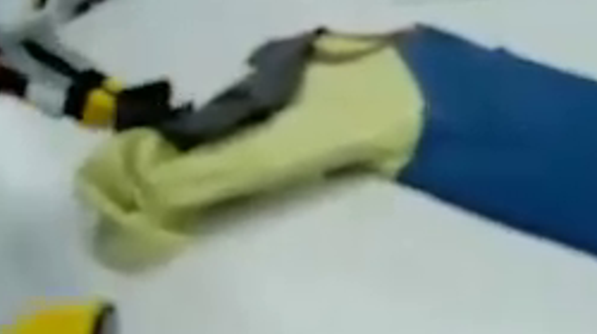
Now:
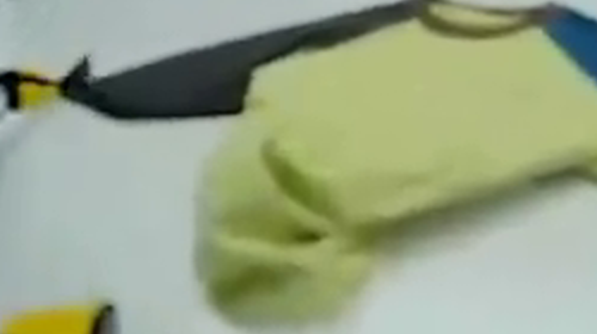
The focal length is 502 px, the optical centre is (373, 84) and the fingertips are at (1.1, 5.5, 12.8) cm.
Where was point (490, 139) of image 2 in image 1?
[286, 139]
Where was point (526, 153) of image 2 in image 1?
[311, 150]
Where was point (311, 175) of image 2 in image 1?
[144, 166]
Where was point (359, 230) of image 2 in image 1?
[170, 211]
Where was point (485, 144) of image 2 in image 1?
[278, 143]
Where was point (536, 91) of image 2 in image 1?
[359, 101]
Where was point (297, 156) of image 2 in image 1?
[145, 152]
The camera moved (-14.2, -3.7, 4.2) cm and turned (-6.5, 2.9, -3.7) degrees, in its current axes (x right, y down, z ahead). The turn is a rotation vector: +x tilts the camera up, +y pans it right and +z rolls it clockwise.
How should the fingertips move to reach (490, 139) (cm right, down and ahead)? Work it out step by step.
In image 1: (286, 139)
Lens distortion: small
Corrected for the turn = (286, 139) rotated by (6.5, -2.9, 3.7) degrees = (259, 76)
Shift in x = 259 − 490 = -231 px
Pixels from centre = 259 − 373 = -114 px
Depth = (focal length × move right − pixels from centre × move ahead) / shift = (502 × (-14.2) − (-114) × 4.2) / (-231) = (-7128.4 − (-478.8)) / (-231) = -6649.6 / (-231) = 28.8 cm
Right of the camera ≈ 6.9 cm
Down from the camera ≈ 3.3 cm
From the fingertips = (right, down, depth) − fingertips = (6.9, 3.3, 28.8) − (1.1, 5.5, 12.8) = (5.8, -2.2, 16.0) cm
Between the fingers? no
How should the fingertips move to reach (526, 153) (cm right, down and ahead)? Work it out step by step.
In image 1: (311, 150)
Lens distortion: small
Corrected for the turn = (311, 150) rotated by (6.5, -2.9, 3.7) degrees = (283, 88)
Shift in x = 283 − 526 = -243 px
Pixels from centre = 283 − 373 = -90 px
Depth = (focal length × move right − pixels from centre × move ahead) / shift = (502 × (-14.2) − (-90) × 4.2) / (-243) = (-7128.4 − (-378)) / (-243) = -6750.4 / (-243) = 27.8 cm
Right of the camera ≈ 8.8 cm
Down from the camera ≈ 4.0 cm
From the fingertips = (right, down, depth) − fingertips = (8.8, 4.0, 27.8) − (1.1, 5.5, 12.8) = (7.7, -1.5, 15.0) cm
Between the fingers? no
